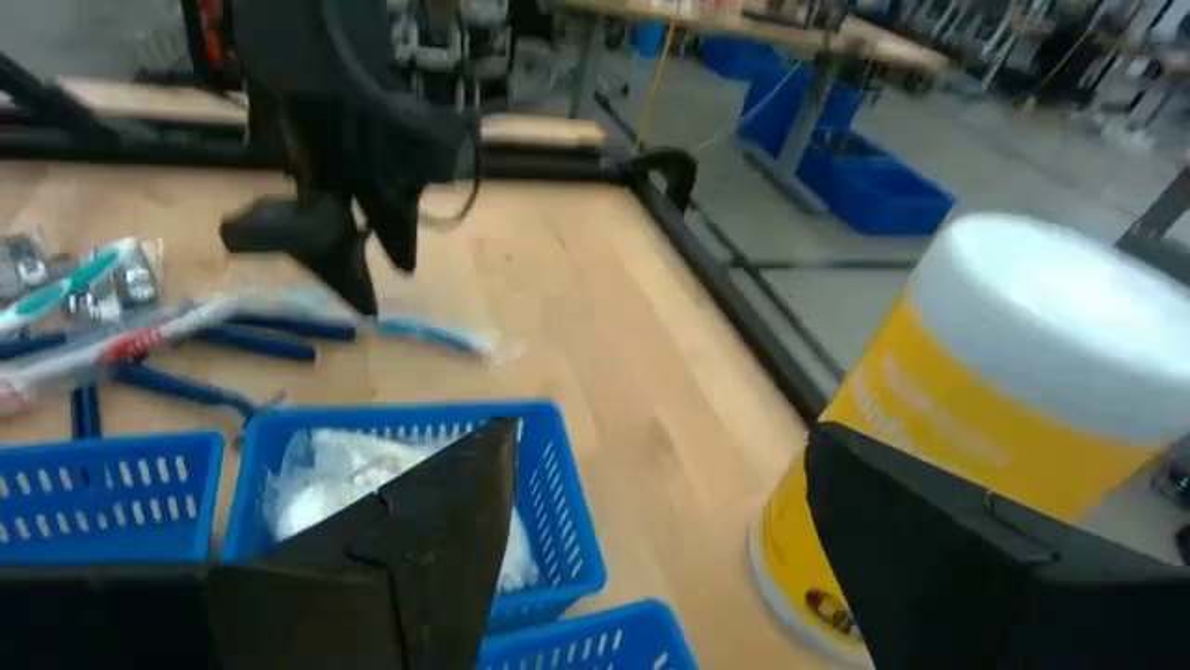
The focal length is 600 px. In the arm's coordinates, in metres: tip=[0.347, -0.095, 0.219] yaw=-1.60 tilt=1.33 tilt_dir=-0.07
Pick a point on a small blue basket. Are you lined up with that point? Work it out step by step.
Small blue basket: at (551, 503)
Where the gripper would land, going straight down: below the picture
Error right in the picture ≈ -0.004 m
Error up in the picture ≈ 0.125 m
Picture right, in the arm's axes = (cos(yaw), sin(yaw)) = (cos(-1.60), sin(-1.60)) = (-0.029, -1.000)
Picture up, in the arm's axes = (-sin(yaw), cos(yaw)) = (1.000, -0.029)
Move = error right · picture right + error up · picture up = -0.004 · (-0.029, -1.000) + 0.125 · (1.000, -0.029) = (0.125, 0.000) m
New position = tip + move = (0.347, -0.095) + (0.125, 0.000) = (0.472, -0.095) m
Distance to move = √(0.125² + 0.000²) = 0.125 m
Lined up (within 0.02 m)? 0.125 ≥ 0.02, so no
